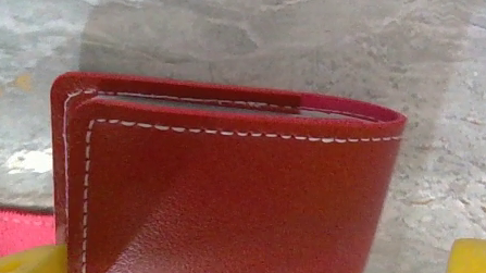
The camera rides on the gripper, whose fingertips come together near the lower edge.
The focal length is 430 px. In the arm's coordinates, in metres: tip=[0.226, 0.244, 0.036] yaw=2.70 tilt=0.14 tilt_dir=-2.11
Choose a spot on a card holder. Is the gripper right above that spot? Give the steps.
Card holder: at (219, 208)
Spot straight below the gripper: (262, 263)
Gap right in the picture ~ -0.009 m
Gap up in the picture ~ 0.018 m
Picture right, in the arm's axes = (cos(yaw), sin(yaw)) = (cos(2.70), sin(2.70)) = (-0.904, 0.427)
Picture up, in the arm's axes = (-sin(yaw), cos(yaw)) = (-0.427, -0.904)
Move = gap right * picture right + gap up * picture up = -0.009 * (-0.904, 0.427) + 0.018 * (-0.427, -0.904) = (0.000, -0.020) m
Goal = tip + move = (0.226, 0.244) + (0.000, -0.020) = (0.226, 0.224) m
Distance to move = sqrt(0.000**2 + (-0.020)**2) = 0.02000 m
Lined up (within 0.02 m)? 0.02000 >= 0.02, so no
